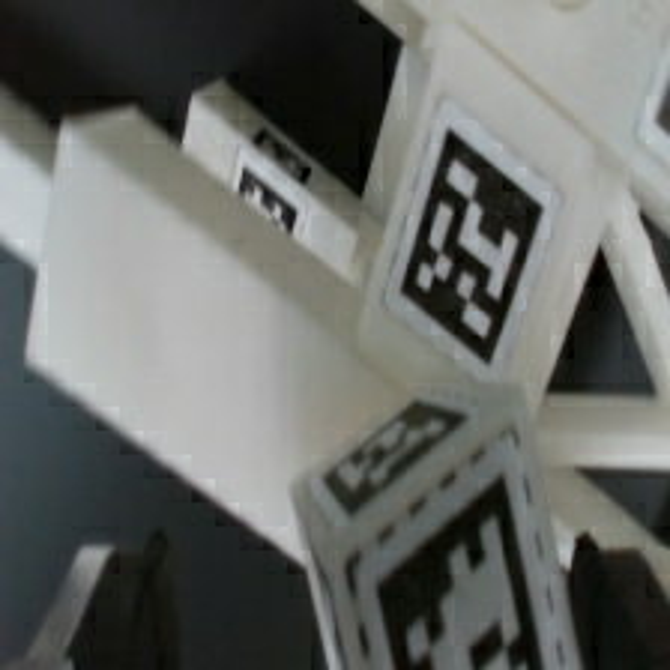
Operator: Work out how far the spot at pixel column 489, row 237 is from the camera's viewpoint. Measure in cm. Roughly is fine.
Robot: 8 cm.
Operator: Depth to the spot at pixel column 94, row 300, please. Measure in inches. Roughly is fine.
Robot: 3 in.
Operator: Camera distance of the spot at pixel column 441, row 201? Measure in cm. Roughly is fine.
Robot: 8 cm.
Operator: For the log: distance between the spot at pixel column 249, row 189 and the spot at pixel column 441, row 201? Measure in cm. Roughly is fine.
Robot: 8 cm.
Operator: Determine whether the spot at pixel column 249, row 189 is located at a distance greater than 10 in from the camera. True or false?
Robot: False.
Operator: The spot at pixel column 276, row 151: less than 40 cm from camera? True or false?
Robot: True.
